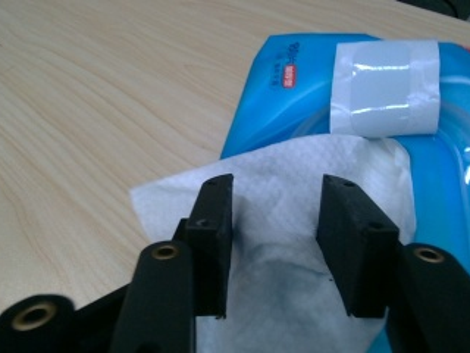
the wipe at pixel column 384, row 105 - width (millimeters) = 36
